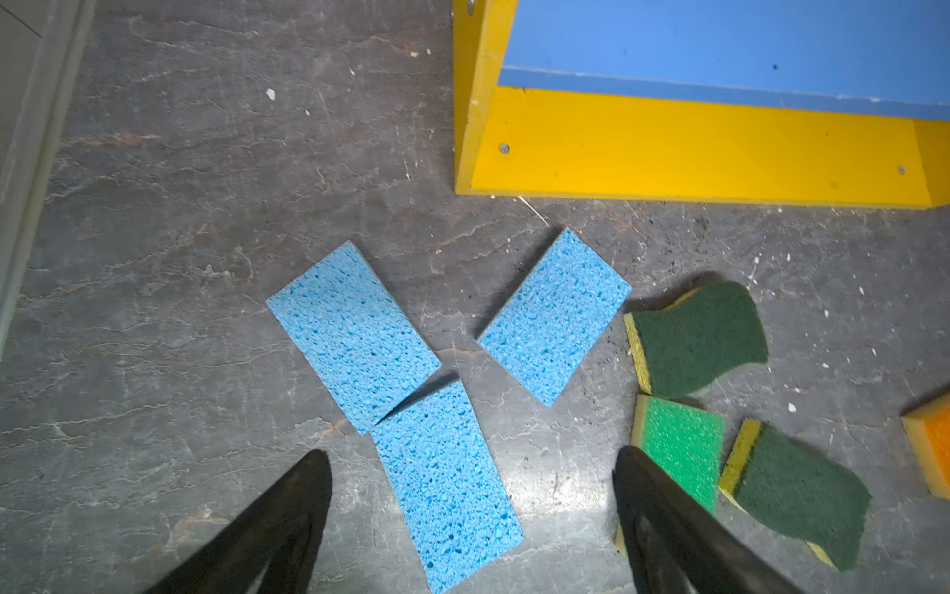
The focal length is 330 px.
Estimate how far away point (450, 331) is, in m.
0.28
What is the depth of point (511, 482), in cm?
26.6
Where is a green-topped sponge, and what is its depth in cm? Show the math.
Pixel: (694, 339)
Edges: (634, 362), (758, 317)
Apparent size = √((758 - 634)² + (362 - 317)²) = 132 px
Actual size ≈ 11.4 cm
Distance from the camera = focal length × actual size / apparent size = 330 × 11.4 / 132 = 28.5 cm
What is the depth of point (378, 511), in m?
0.25
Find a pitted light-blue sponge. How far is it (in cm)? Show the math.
Pixel: (367, 353)
Edges: (306, 271), (402, 401)
Apparent size = √((402 - 306)² + (401 - 271)²) = 162 px
Actual size ≈ 11.8 cm
Distance from the camera = focal length × actual size / apparent size = 330 × 11.8 / 162 = 24.0 cm
